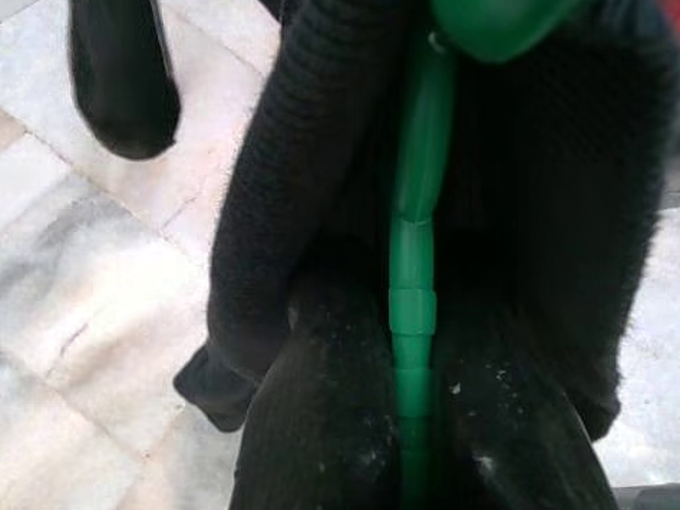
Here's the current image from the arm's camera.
Between pixel (33,138) and pixel (431,331), the one closer to the camera is pixel (431,331).
Seen from the camera, pixel (630,251) lies at a depth of 2.6 inches.
The scene depth at pixel (283,280) is 3.3 inches.
Measured from the camera, pixel (168,419) is 30.3 inches away.
The vector from pixel (630,251) to pixel (283,280) has a length of 1.8 inches.
Looking through the camera, pixel (91,477) is about 29.4 inches away.
From the lens, pixel (531,287) is about 3.0 inches away.
